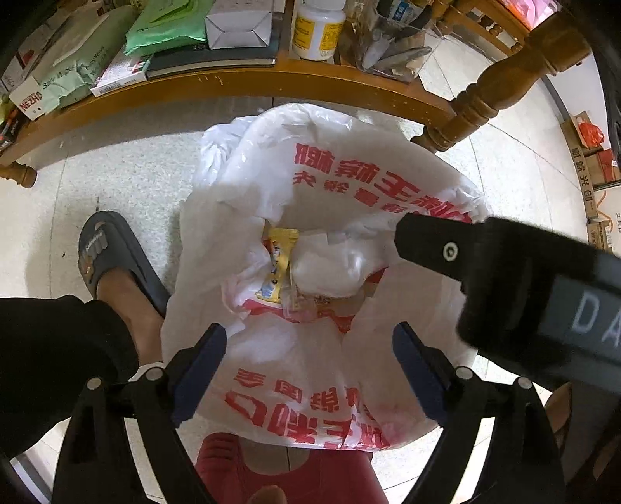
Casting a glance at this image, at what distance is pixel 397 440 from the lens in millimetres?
134

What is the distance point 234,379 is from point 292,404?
0.159ft

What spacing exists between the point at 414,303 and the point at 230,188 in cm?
19.8

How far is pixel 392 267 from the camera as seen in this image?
0.294 metres

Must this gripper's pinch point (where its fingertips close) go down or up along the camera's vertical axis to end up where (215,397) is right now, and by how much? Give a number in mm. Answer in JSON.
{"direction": "down", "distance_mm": 54}

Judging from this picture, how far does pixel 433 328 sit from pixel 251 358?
0.168m

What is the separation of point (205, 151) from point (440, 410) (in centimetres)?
16.8

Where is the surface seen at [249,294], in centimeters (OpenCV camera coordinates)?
(-8.0, 4.6, 31.5)

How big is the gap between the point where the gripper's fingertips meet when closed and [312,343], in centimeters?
15.0

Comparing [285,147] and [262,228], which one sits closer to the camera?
[285,147]

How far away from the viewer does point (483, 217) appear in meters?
0.166

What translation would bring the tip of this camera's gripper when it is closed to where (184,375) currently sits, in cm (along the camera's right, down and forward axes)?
(-4.5, 0.7, -6.0)

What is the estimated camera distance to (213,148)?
12.2 cm

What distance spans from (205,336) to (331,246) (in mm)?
247

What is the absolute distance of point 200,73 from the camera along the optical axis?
0.574 feet

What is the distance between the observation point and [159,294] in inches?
11.77

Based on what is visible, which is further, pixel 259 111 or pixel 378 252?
pixel 259 111

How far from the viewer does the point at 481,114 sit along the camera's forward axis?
0.203m

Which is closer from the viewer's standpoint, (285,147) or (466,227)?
(466,227)

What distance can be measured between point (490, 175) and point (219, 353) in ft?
2.231

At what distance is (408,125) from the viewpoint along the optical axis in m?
0.414

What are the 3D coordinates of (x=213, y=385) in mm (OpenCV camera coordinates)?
(-65, 85, 137)

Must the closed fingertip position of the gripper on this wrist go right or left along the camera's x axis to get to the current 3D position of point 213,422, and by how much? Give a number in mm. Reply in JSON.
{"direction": "left", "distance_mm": 59}

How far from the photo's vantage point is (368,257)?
12.67 inches

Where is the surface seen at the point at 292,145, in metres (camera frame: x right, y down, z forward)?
(-0.013, -0.090, 0.170)

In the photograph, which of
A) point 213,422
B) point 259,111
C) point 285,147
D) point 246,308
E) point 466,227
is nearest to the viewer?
point 466,227

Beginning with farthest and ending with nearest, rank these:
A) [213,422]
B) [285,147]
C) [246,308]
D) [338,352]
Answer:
[246,308], [338,352], [285,147], [213,422]
